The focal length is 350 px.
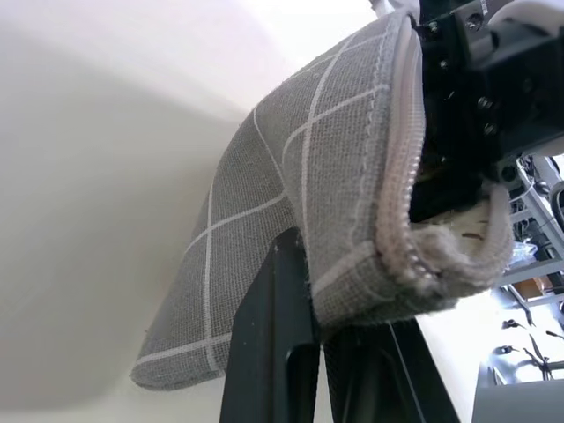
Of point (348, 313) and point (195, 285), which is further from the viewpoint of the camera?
point (195, 285)

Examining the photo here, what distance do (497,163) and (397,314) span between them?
0.098 m

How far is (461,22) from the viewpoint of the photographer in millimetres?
121

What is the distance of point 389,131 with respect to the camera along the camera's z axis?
65mm

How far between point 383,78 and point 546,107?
0.307ft

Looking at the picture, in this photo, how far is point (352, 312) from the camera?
0.060m

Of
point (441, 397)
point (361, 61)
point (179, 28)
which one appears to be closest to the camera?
point (441, 397)

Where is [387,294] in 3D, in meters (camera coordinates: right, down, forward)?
(0.017, 0.014, 0.057)

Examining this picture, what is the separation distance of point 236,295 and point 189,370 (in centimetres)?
2.3

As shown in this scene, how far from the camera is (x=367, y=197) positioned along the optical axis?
0.061 metres

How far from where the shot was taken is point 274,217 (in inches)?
4.10

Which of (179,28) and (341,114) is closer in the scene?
(341,114)

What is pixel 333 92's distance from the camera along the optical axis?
0.083 metres

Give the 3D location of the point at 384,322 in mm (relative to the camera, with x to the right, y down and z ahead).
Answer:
(18, 20, 62)

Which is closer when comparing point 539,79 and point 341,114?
point 341,114

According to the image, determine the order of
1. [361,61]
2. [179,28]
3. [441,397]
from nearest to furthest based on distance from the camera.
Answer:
1. [441,397]
2. [361,61]
3. [179,28]

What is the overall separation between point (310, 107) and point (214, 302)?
0.191 ft

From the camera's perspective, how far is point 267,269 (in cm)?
7.0

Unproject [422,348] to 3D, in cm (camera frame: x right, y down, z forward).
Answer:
(2.5, 2.5, 6.2)

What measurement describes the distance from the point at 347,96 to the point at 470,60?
7.4 centimetres

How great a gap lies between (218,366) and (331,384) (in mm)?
34

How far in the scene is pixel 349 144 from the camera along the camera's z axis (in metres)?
0.069

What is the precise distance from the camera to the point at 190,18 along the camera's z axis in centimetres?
28.6
